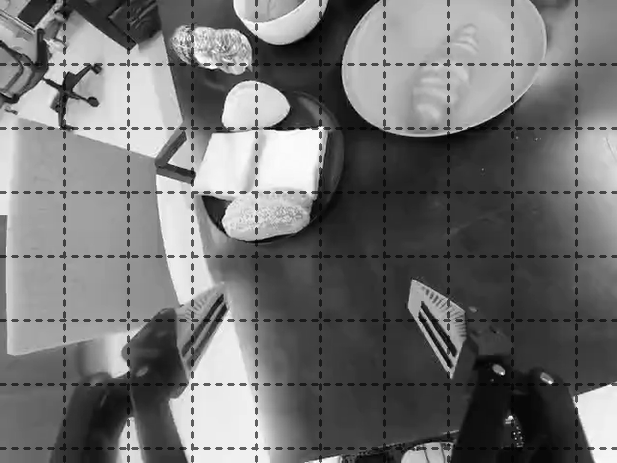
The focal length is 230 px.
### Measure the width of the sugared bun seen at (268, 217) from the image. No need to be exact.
Around 6 cm

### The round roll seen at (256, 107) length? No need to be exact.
Around 10 cm

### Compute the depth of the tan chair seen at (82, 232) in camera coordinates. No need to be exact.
Around 46 cm

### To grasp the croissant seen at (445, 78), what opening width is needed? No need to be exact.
Around 7 cm

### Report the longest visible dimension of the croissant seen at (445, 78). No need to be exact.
Around 13 cm

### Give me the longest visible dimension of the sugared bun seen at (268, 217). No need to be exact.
Around 13 cm

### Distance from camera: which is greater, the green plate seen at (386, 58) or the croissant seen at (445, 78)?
The green plate

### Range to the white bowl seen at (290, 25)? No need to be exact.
Around 36 cm

